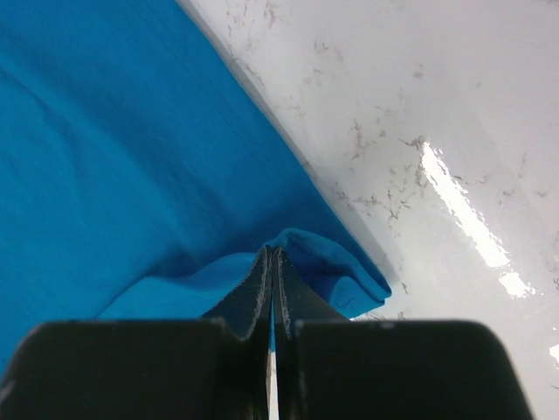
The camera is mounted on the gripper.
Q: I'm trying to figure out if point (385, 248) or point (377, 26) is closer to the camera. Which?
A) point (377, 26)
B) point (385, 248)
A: A) point (377, 26)
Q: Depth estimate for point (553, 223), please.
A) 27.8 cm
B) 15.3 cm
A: B) 15.3 cm
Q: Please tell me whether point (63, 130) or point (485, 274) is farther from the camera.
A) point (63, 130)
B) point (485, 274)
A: A) point (63, 130)
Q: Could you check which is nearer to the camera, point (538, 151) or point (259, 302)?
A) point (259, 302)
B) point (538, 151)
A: A) point (259, 302)
